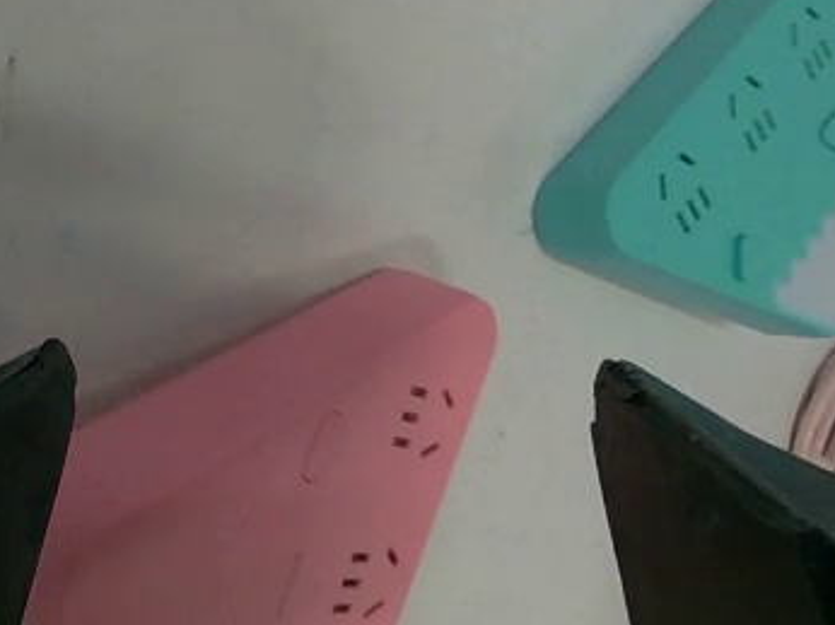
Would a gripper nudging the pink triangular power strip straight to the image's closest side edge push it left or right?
Left
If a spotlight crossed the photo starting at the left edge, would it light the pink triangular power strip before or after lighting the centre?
Before
